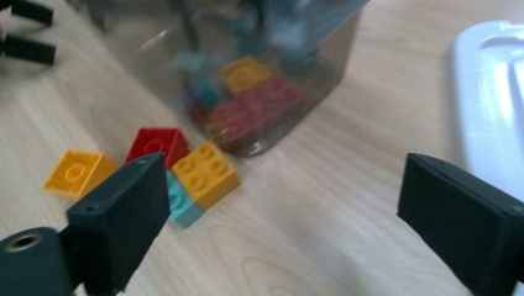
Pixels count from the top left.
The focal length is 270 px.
What would you say the width of the yellow brick at (205, 172) is? [millimeters] Answer in a sentence.
Side to side, the width of the yellow brick at (205, 172) is about 30 millimetres.
Please give distance of the teal brick at (182, 206) from the yellow brick at (205, 172). [millimeters] Answer in a sentence.
In the real scene, the teal brick at (182, 206) and the yellow brick at (205, 172) are separated by 25 millimetres, point to point.
Report the depth value at the yellow brick at (205, 172). [millimeters] Answer in a sentence.
From the lens, the yellow brick at (205, 172) is about 167 millimetres away.
